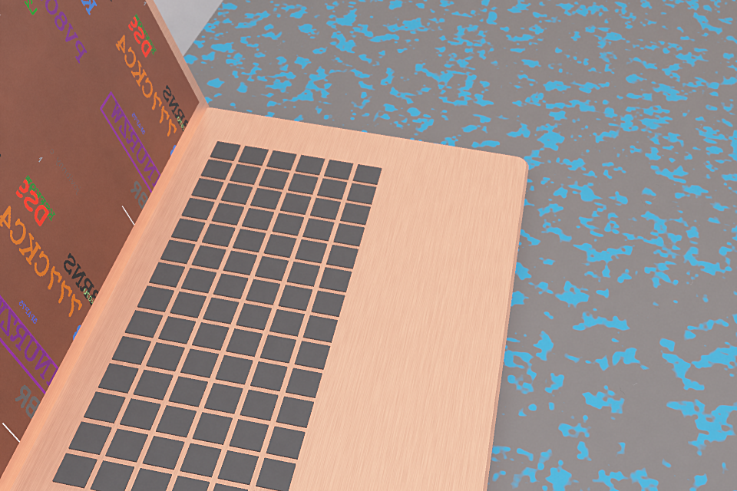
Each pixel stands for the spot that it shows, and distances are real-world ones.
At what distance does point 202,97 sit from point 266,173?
8.5 centimetres

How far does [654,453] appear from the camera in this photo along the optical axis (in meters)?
0.520

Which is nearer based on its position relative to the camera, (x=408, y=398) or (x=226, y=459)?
(x=226, y=459)

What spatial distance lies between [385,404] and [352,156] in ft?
0.651

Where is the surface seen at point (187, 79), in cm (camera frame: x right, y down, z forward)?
(-12.1, -11.1, 66.7)

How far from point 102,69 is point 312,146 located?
0.488ft

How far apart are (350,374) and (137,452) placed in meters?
0.116

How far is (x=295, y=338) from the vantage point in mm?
547

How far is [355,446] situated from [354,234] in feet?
0.493

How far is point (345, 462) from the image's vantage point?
0.494 m

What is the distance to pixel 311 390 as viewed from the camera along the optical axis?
52.2 cm

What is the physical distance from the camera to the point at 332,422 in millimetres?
510

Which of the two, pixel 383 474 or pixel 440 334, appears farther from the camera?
pixel 440 334

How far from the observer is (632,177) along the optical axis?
2.211 ft

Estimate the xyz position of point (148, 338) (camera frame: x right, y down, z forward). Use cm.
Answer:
(-11.9, 5.1, 54.3)

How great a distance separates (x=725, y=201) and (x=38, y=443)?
1.479 ft

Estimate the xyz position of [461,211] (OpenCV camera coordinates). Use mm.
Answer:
(58, -21, 625)

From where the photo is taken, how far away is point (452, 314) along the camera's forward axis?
565 mm

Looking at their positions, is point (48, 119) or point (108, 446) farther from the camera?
point (48, 119)

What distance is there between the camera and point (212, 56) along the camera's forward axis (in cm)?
75.1

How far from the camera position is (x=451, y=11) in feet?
2.654
